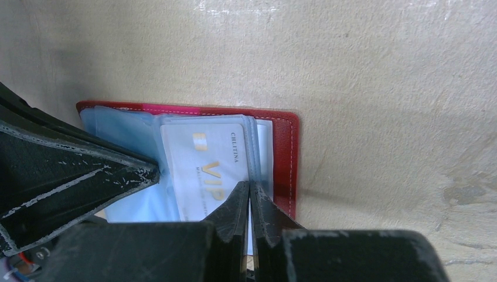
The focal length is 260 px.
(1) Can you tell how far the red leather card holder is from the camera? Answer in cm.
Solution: I'd say 13.8 cm.
